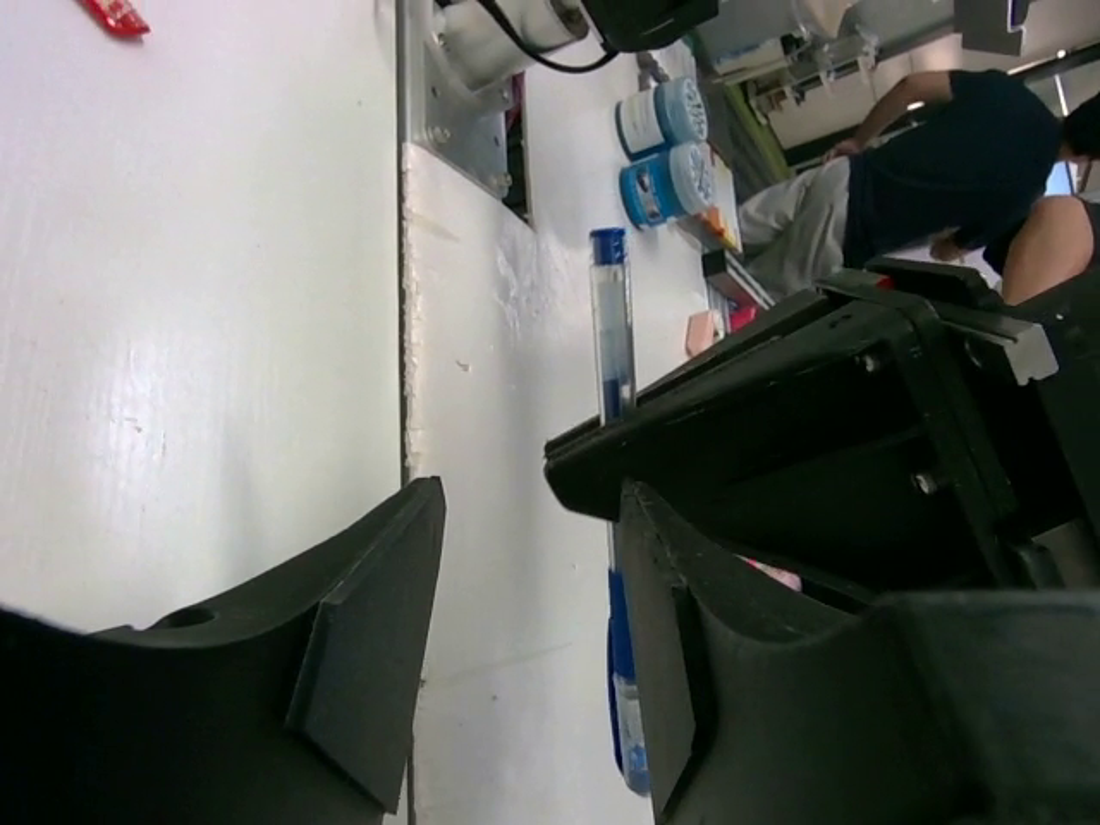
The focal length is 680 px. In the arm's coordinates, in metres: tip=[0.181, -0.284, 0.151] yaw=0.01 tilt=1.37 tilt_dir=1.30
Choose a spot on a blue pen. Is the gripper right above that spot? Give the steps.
Blue pen: at (612, 322)
Going straight down, the gripper lands at: (180, 560)
Offset right in the picture ≈ 0.000 m
Offset up in the picture ≈ 0.036 m
Picture right, in the arm's axes = (cos(yaw), sin(yaw)) = (cos(0.01), sin(0.01)) = (1.000, 0.010)
Picture up, in the arm's axes = (-sin(yaw), cos(yaw)) = (-0.010, 1.000)
Move = offset right * picture right + offset up * picture up = 0.000 * (1.000, 0.010) + 0.036 * (-0.010, 1.000) = (0.000, 0.036) m
Goal = tip + move = (0.181, -0.284) + (0.000, 0.036) = (0.181, -0.248) m
Distance to move = sqrt(0.000^2 + 0.036^2) = 0.036 m
Lined up (within 0.02 m)? 0.036 >= 0.02, so no
